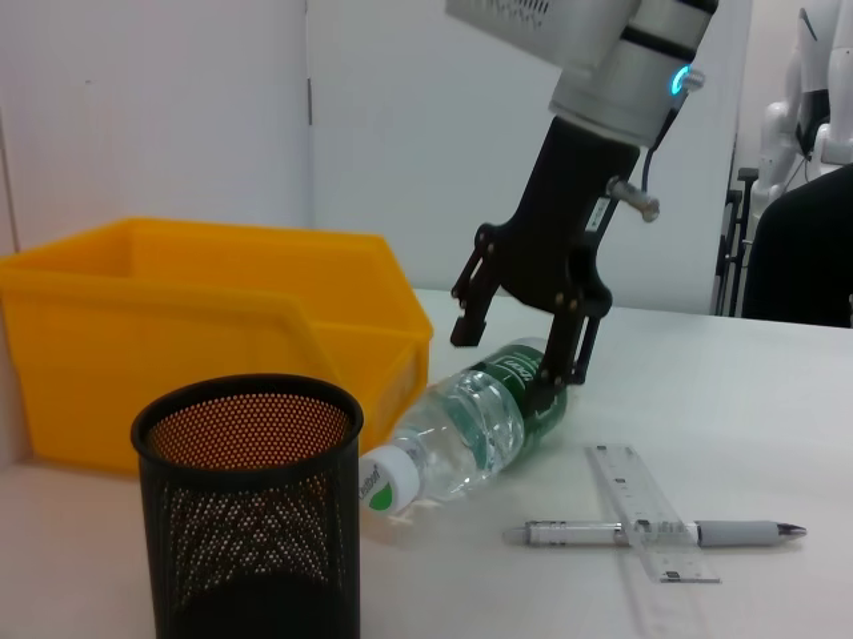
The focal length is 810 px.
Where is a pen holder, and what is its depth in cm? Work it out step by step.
Position in the image: (249, 521)
Edges: (143, 506), (357, 506)
Span in the image = 357 - 143 = 214 px
True span ≈ 7.3 cm
Depth = focal length * true span / span in the image = 810 * 7.3 / 214 = 27.6 cm
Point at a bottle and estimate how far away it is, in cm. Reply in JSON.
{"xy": [467, 431], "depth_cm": 42.1}
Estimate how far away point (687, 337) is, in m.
0.685
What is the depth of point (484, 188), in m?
0.780
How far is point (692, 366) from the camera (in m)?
0.623
